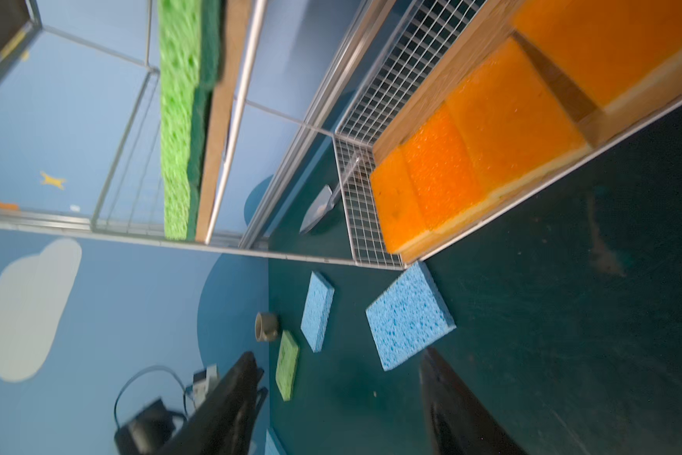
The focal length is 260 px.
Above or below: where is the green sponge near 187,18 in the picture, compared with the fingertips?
Above

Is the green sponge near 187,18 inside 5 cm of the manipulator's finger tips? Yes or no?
No

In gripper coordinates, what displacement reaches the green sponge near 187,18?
Left: 5.3 cm, up: 10.4 cm, forward: 5.5 cm

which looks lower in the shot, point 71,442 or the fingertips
Point 71,442

